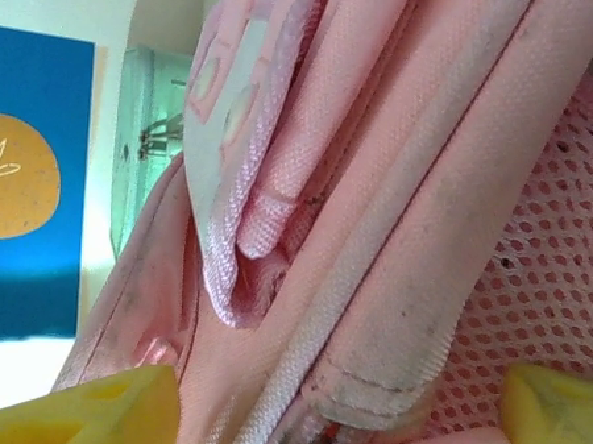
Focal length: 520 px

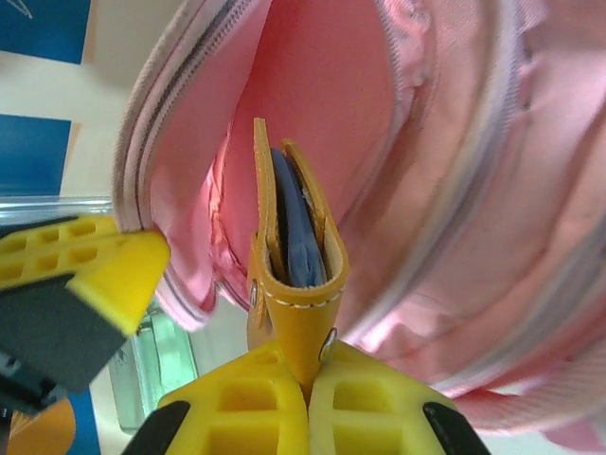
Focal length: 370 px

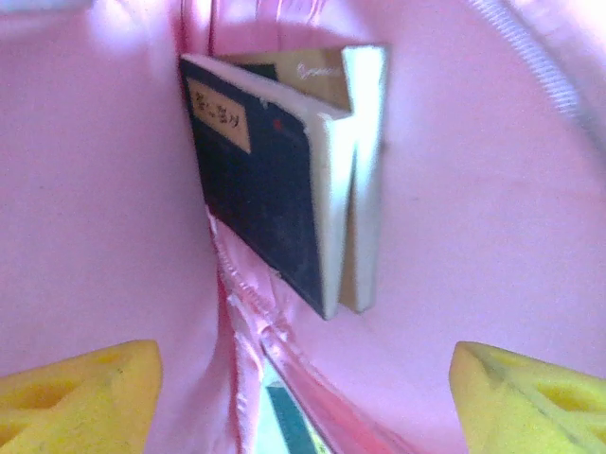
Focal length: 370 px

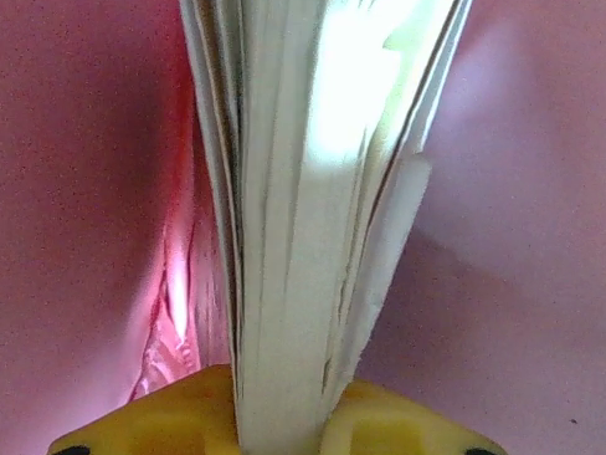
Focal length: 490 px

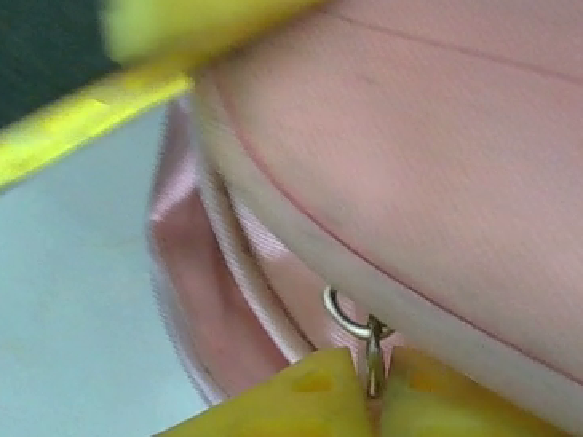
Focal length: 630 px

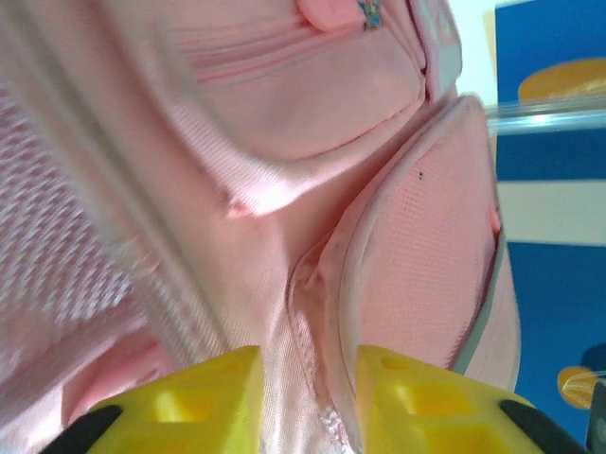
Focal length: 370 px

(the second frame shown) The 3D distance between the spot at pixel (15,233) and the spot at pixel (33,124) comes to 23.2 inches.
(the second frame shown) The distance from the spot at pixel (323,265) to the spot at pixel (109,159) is 31.5 inches.
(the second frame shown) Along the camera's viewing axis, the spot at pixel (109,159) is 29.7 inches out.
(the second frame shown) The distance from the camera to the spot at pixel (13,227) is 6.1 inches.
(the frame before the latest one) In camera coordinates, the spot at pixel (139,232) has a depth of 9.2 inches.
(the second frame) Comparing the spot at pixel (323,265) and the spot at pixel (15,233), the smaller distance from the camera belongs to the spot at pixel (323,265).
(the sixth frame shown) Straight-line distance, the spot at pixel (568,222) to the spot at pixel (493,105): 9.7 inches.
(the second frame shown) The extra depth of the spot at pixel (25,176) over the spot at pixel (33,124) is 4.0 inches.
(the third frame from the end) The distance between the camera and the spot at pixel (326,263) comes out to 2.6 inches.
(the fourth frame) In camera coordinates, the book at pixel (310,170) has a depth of 2.4 inches.
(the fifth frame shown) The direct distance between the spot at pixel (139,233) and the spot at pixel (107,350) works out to 1.7 inches.
